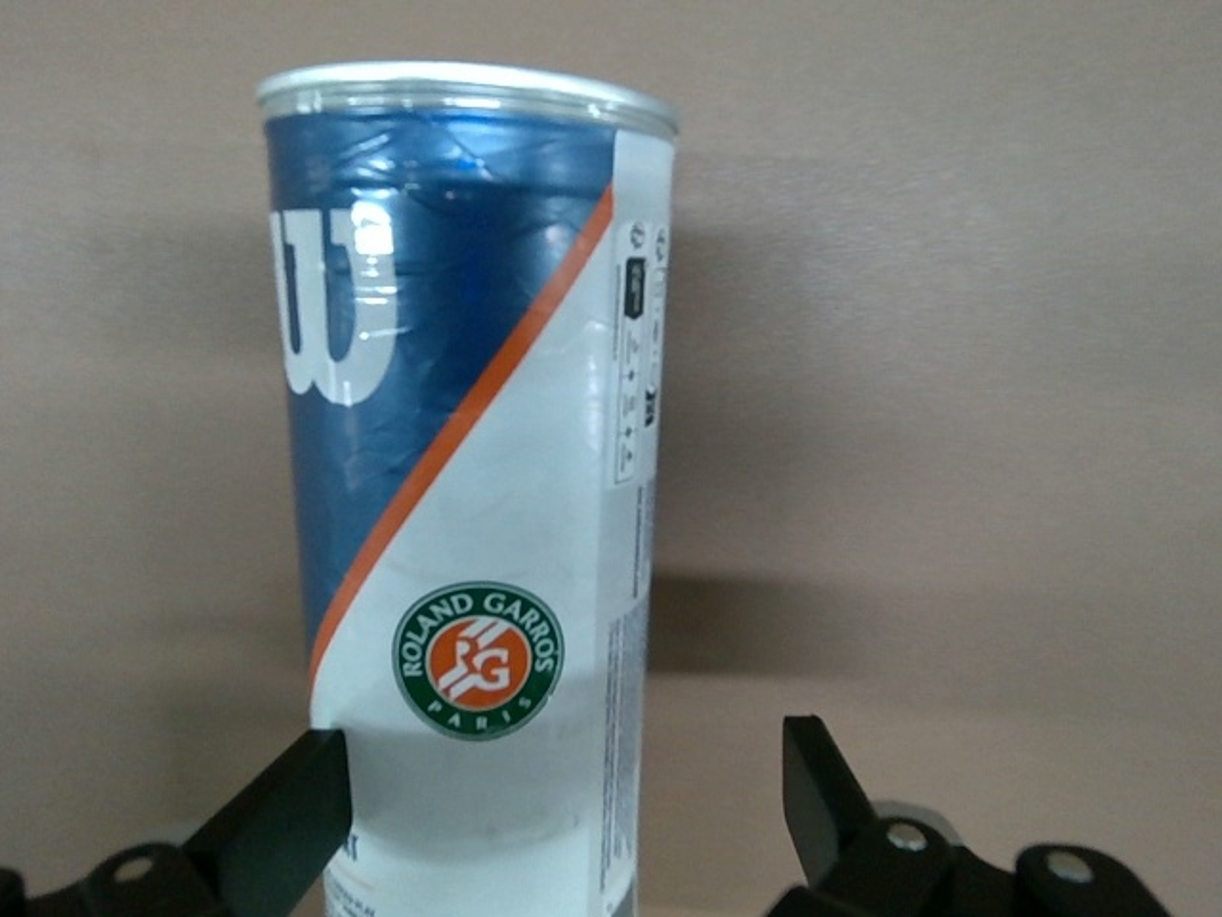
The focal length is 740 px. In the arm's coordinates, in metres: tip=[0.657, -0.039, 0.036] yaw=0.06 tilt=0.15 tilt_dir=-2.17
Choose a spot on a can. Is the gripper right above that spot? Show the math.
Can: at (468, 480)
Where the gripper would land: (566, 730)
Error right in the image ≈ -0.009 m
Error up in the image ≈ 0.066 m
Image right, in the arm's axes = (cos(yaw), sin(yaw)) = (cos(0.06), sin(0.06)) = (0.998, 0.060)
Image up, in the arm's axes = (-sin(yaw), cos(yaw)) = (-0.060, 0.998)
Move = error right × image right + error up × image up = -0.009 × (0.998, 0.060) + 0.066 × (-0.060, 0.998) = (-0.013, 0.065) m
Target = tip + move = (0.657, -0.039) + (-0.013, 0.065) = (0.644, 0.026) m
Distance to move = √((-0.013)² + 0.065²) = 0.066 m
Lined up (within 0.02 m)? 0.066 ≥ 0.02, so no
